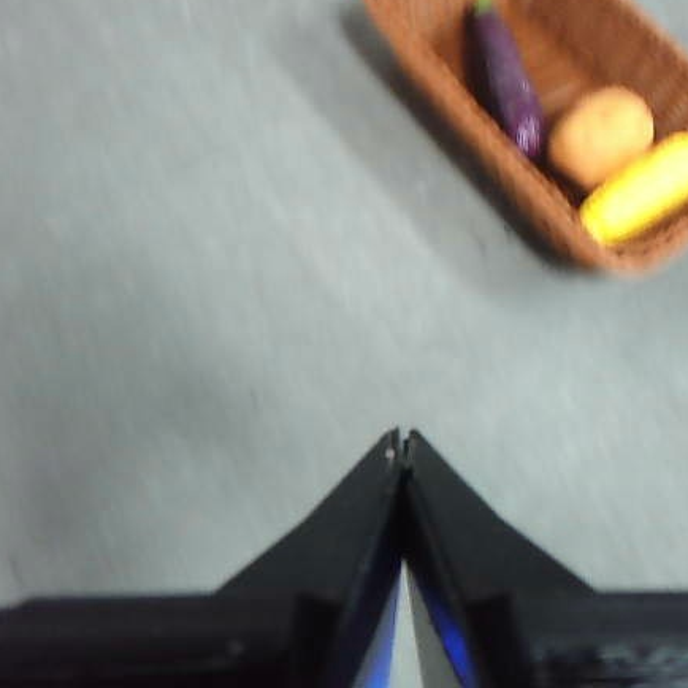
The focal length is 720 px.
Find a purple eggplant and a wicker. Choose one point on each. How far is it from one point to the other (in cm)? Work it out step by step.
Purple eggplant: at (511, 100), depth: about 52.0 cm
Wicker: at (582, 34), depth: about 60.0 cm
Offset across the image: about 10.6 cm
Depth offset = 60.0 - 52.0 = 8.0 cm
Total distance = sqrt(offset across the image^2 + depth offset^2) = sqrt(10.6^2 + 8.0^2) = 13.3 cm
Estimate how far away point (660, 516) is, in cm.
43.9
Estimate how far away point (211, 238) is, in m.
0.483
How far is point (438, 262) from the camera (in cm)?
50.2
